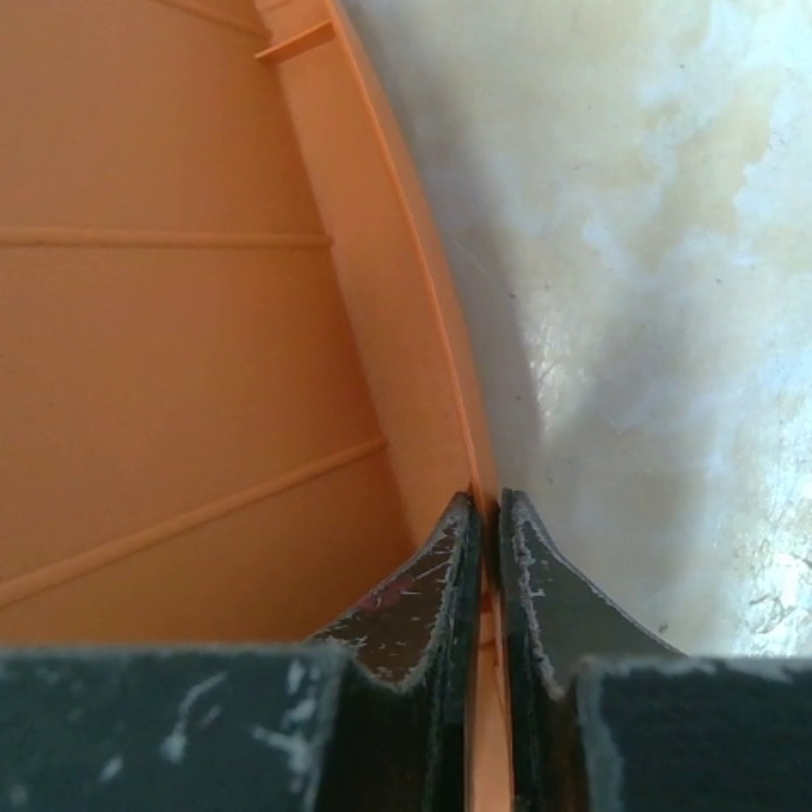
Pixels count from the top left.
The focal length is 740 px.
Is the orange bin at (138,436) located at the right of the gripper, in this picture?

no

